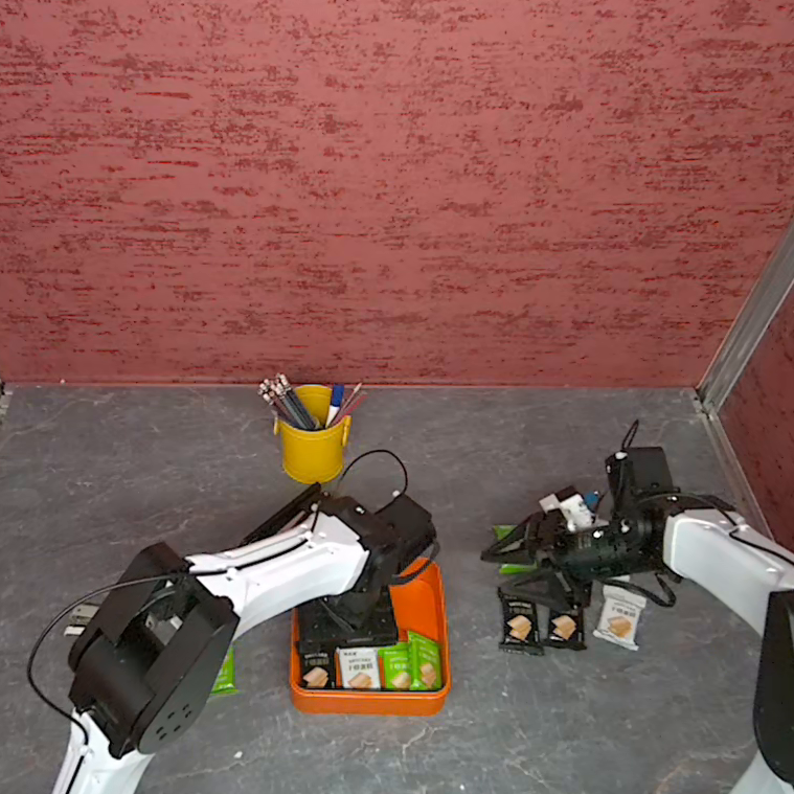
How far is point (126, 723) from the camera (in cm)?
53.3
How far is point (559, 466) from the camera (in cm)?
114.8
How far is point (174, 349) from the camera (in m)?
1.218
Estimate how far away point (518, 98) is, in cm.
90.0
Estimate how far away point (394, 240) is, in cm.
105.5
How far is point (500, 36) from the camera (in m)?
0.845
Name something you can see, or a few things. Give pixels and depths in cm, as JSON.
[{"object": "coloured pencils bunch", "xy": [275, 391], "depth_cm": 99.1}, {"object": "yellow pencil cup", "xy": [312, 453], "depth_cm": 107.4}]
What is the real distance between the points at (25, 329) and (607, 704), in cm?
98.5
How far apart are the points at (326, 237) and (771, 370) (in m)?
0.690
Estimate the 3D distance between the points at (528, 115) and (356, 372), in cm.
47.4
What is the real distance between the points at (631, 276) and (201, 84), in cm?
65.4
